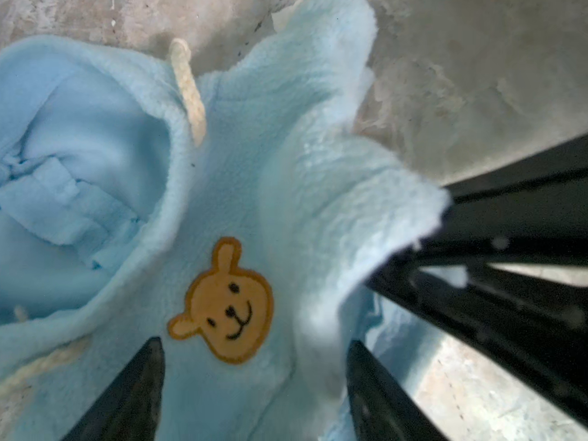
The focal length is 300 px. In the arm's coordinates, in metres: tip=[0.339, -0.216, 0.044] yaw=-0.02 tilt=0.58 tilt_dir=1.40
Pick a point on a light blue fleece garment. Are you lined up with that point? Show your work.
Light blue fleece garment: at (69, 211)
Going straight down, the gripper lands at: (242, 314)
Error right in the image ≈ -0.068 m
Error up in the image ≈ 0.042 m
Image right, in the arm's axes = (cos(yaw), sin(yaw)) = (cos(-0.02), sin(-0.02)) = (1.000, -0.020)
Image up, in the arm's axes = (-sin(yaw), cos(yaw)) = (0.020, 1.000)
Move = error right × image right + error up × image up = -0.068 × (1.000, -0.020) + 0.042 × (0.020, 1.000) = (-0.067, 0.043) m
Goal = tip + move = (0.339, -0.216) + (-0.067, 0.043) = (0.272, -0.173) m
Distance to move = √((-0.067)² + 0.043²) = 0.080 m
Lined up (within 0.02 m)? 0.080 ≥ 0.02, so no
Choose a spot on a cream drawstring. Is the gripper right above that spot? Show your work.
Cream drawstring: at (198, 117)
Going straight down, the gripper lands at: (242, 314)
Error right in the image ≈ -0.017 m
Error up in the image ≈ 0.069 m
Image right, in the arm's axes = (cos(yaw), sin(yaw)) = (cos(-0.02), sin(-0.02)) = (1.000, -0.020)
Image up, in the arm's axes = (-sin(yaw), cos(yaw)) = (0.020, 1.000)
Move = error right × image right + error up × image up = -0.017 × (1.000, -0.020) + 0.069 × (0.020, 1.000) = (-0.016, 0.069) m
Goal = tip + move = (0.339, -0.216) + (-0.016, 0.069) = (0.323, -0.147) m
Distance to move = √((-0.016)² + 0.069²) = 0.071 m
Lined up (within 0.02 m)? 0.071 ≥ 0.02, so no
